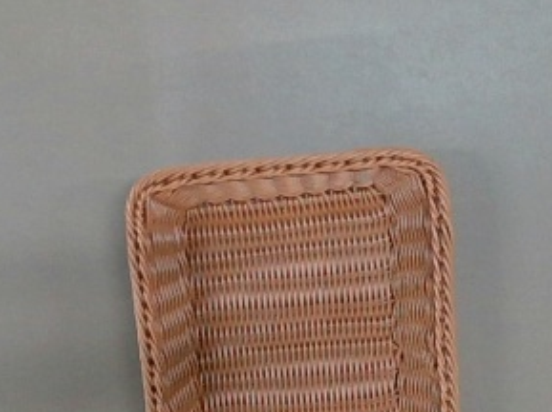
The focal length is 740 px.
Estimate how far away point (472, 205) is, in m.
0.611
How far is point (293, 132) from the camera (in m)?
0.609
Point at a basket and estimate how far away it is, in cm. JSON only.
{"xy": [293, 277], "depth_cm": 62.1}
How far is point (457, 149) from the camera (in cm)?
60.5
